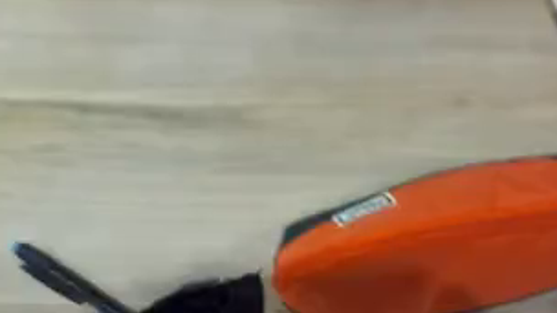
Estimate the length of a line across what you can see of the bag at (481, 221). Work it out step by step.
Actual size ≈ 8.7 cm
Edges: (468, 165), (501, 304)
Apparent size = √((501 − 468)² + (304 − 165)²) = 143 px
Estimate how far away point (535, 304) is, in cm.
43.7
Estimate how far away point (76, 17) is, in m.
0.461
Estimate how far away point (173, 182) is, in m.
0.445
